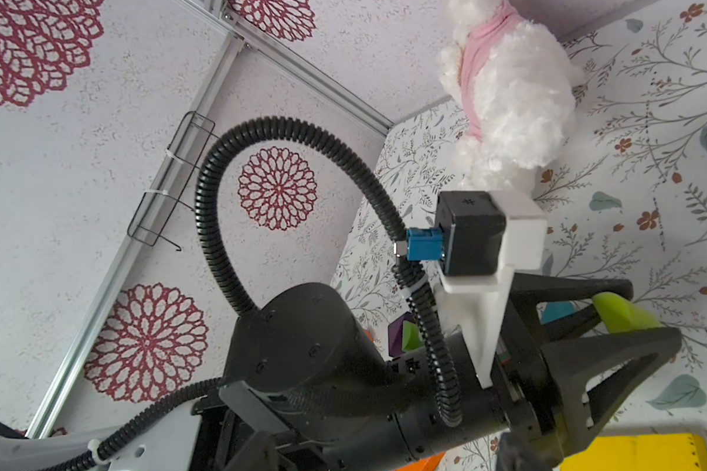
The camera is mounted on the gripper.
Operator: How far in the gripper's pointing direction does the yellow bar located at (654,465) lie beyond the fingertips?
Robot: I'd say 9.4 centimeters.
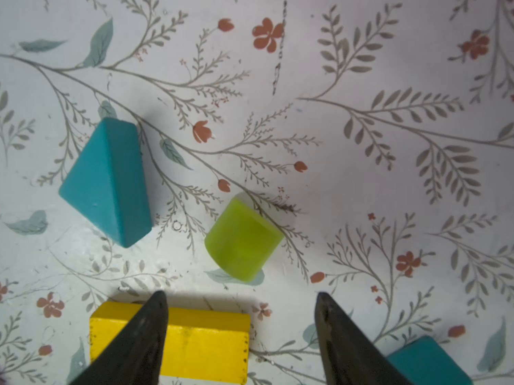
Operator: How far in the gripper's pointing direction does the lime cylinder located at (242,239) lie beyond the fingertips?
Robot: I'd say 2.9 centimeters.
